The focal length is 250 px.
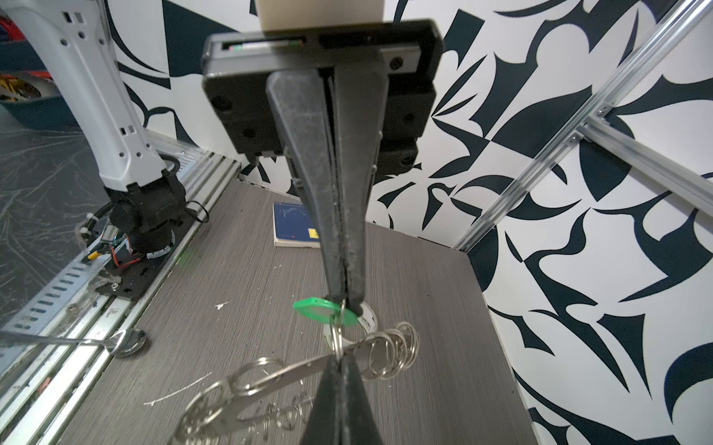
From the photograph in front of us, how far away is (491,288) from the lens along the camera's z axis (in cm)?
68.4

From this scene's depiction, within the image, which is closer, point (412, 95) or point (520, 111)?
point (412, 95)

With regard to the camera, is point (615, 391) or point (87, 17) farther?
point (615, 391)

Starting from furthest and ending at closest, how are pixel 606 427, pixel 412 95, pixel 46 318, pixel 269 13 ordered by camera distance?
pixel 606 427 → pixel 46 318 → pixel 412 95 → pixel 269 13

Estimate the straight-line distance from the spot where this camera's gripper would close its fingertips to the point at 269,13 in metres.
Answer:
0.130

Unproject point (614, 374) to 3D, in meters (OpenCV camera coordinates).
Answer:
(0.453, 0.230, 0.413)

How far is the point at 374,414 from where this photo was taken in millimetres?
64

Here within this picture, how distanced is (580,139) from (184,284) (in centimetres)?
86.5

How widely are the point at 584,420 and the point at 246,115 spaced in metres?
0.667

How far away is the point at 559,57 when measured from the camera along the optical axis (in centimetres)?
49.7

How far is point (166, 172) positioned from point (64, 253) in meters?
0.214

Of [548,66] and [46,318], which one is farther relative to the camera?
[548,66]

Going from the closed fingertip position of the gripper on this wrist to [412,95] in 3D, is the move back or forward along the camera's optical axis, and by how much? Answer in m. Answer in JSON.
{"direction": "forward", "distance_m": 0.023}

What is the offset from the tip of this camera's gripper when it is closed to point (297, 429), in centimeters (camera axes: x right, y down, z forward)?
(-5.9, 21.8, 25.5)

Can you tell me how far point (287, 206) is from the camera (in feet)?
2.044

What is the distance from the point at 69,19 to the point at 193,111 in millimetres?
387

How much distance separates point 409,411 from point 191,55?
0.782 m

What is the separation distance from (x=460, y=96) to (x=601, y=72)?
26.9 centimetres

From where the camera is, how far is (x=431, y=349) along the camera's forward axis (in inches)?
19.84

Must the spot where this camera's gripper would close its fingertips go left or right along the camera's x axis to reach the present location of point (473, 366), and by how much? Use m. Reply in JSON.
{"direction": "right", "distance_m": 0.273}

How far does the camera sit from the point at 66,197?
1.505ft

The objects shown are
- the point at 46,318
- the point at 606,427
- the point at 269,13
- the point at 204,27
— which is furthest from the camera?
the point at 204,27

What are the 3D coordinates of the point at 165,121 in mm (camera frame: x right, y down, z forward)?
(-450, -249, 640)

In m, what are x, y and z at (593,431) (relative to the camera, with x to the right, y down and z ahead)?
(0.422, 0.320, 0.414)

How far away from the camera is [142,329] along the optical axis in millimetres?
369

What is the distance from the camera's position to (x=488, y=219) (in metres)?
0.734

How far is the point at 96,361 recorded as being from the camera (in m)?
0.329
